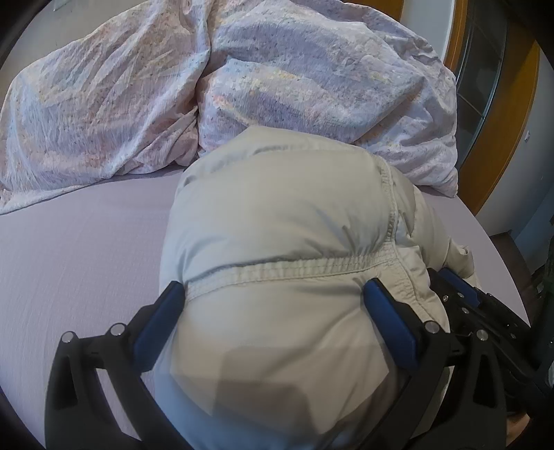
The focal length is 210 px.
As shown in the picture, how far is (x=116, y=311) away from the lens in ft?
0.396

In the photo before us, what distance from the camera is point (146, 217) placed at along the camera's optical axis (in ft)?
0.644

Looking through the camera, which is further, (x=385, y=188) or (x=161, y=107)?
(x=161, y=107)

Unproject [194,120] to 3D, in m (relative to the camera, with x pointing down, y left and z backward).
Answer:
(-0.160, 0.122, -0.277)

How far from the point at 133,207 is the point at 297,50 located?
12.04 inches

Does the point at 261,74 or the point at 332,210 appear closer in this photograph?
the point at 332,210

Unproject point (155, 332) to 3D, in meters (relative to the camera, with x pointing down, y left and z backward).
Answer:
(0.044, 0.050, -0.071)

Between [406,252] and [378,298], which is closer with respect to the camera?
[378,298]

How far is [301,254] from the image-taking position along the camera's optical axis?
0.322ft

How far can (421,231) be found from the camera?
134 mm

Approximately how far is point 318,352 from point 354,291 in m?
0.038

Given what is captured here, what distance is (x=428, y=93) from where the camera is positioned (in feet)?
0.846

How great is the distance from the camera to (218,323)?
87 mm

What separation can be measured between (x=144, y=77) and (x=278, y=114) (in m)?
0.212

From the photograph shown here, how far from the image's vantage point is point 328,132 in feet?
0.942

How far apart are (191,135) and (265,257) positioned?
26.1 cm

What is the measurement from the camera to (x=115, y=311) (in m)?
0.120
